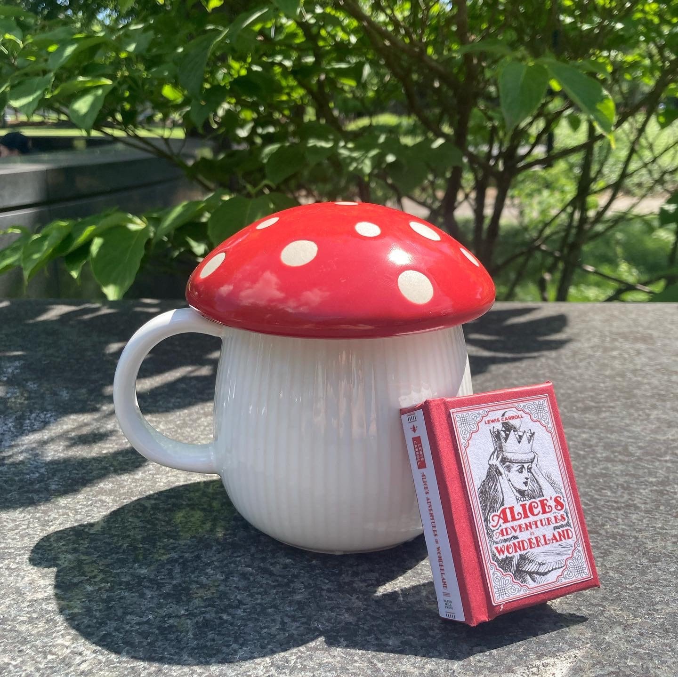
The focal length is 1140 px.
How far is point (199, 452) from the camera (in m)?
0.470
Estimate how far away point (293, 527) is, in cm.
44.0
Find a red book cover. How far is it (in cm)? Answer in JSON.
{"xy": [498, 502], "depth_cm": 40.8}
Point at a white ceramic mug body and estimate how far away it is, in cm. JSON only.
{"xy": [325, 433], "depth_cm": 42.3}
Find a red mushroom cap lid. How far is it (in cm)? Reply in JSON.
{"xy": [340, 275], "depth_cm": 40.6}
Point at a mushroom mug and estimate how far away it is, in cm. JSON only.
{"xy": [319, 368], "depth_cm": 42.3}
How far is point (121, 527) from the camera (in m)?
0.477
